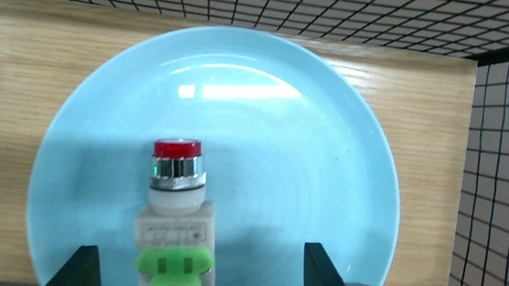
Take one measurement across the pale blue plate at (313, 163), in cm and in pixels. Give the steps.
Physical span: about 18.7 cm
Opposite edges: (30, 179), (397, 179)
Span in pixels = 397 - 30 = 367 px
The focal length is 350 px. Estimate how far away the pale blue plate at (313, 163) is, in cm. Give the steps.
Distance = focal length * physical span / span in pixels = 350 * 18.7 / 367 = 17.8 cm
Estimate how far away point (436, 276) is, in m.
0.211
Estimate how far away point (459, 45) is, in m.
0.189
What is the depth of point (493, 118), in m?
0.200
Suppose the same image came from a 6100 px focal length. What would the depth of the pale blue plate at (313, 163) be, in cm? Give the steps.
Distance = focal length * physical span / span in pixels = 6100 * 18.7 / 367 = 310.8 cm
